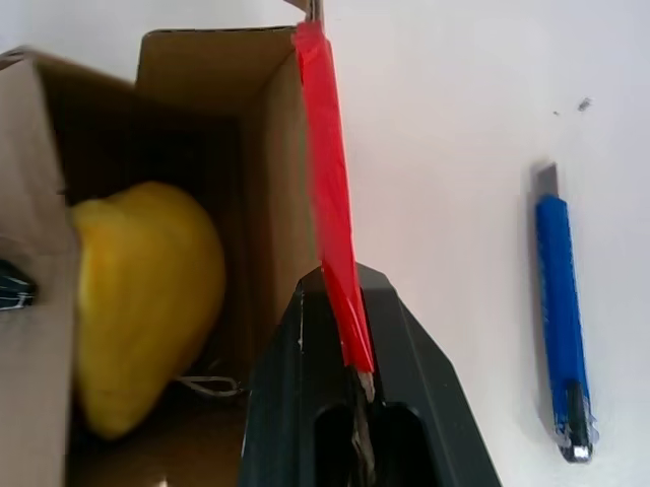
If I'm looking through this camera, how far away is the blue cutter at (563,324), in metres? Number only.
0.183
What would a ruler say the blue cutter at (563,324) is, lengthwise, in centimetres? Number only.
12.4
